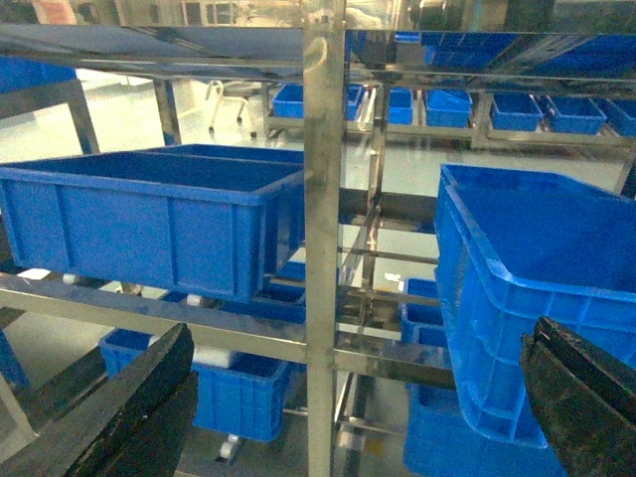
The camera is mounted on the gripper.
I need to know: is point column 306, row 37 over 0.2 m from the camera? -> yes
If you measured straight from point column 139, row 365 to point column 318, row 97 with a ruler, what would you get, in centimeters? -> They're about 34 cm apart.
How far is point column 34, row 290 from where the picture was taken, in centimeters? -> The camera is 63 cm from point column 34, row 290.
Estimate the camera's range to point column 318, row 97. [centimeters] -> 37 cm, roughly.
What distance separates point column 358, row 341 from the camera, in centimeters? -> 55 cm.
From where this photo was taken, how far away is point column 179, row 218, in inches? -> Maybe 23 in.
